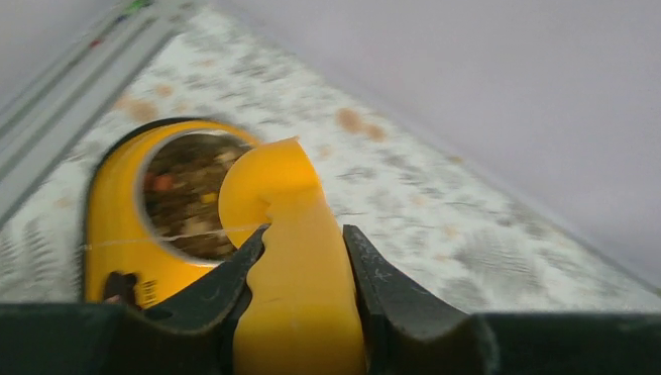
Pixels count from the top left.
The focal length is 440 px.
> what is distance of point (x=326, y=347) to the camera
No need to be exact.
73 mm
> How far off is point (x=419, y=136) from whoever took this picture? No need to be exact.
624 mm
> Could you estimate how far point (x=251, y=126) is from the camera? No need to be exact.
505 mm
